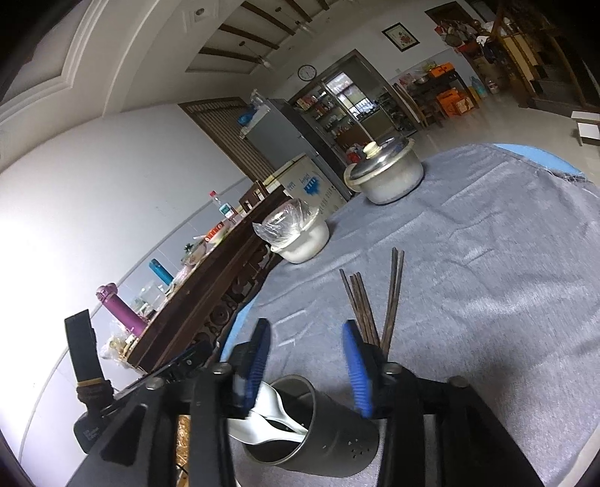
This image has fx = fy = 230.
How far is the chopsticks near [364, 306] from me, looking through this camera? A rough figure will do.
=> 33 cm
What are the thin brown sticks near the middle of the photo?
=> They are chopsticks.
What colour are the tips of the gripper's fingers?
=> The tips of the gripper's fingers are blue.
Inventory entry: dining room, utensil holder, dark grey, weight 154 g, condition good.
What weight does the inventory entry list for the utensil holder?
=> 154 g
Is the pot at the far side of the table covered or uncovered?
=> Covered with a lid
